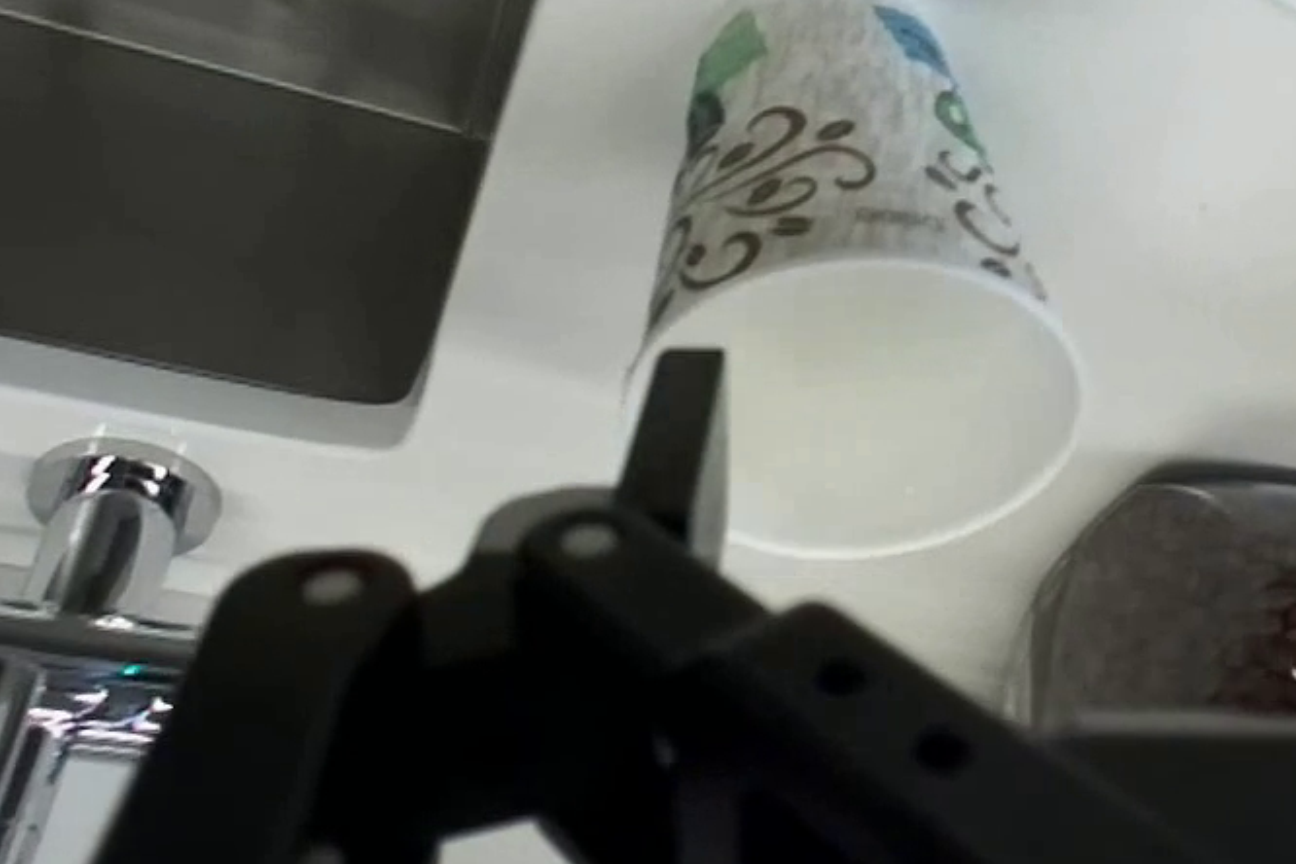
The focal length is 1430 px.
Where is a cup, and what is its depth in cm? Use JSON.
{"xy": [847, 271], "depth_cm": 23.7}
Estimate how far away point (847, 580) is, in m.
0.505
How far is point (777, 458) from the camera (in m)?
0.290
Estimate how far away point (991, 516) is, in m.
0.281
